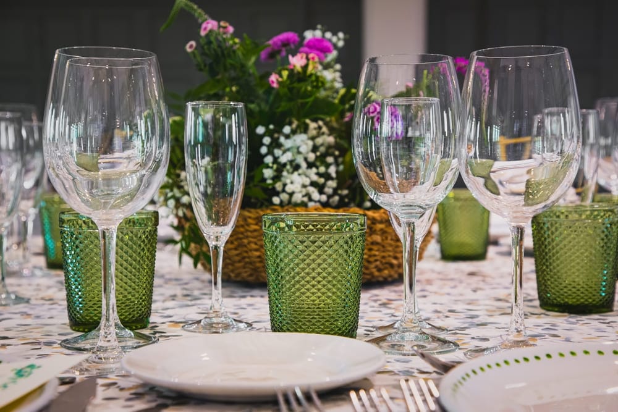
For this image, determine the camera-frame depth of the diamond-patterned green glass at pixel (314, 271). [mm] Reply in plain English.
It's about 921mm away.
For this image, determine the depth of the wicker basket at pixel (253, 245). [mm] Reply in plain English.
It's about 1202mm away.
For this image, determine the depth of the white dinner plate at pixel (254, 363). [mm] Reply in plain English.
It's about 832mm away.
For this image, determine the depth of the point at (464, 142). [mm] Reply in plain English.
It's about 912mm away.
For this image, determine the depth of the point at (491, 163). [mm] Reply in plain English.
It's about 901mm away.
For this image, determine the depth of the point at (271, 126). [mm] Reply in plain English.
It's about 1253mm away.
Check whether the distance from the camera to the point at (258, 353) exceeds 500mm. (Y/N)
Y
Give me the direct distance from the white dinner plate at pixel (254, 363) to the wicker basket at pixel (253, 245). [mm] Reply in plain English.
Roughly 377mm.
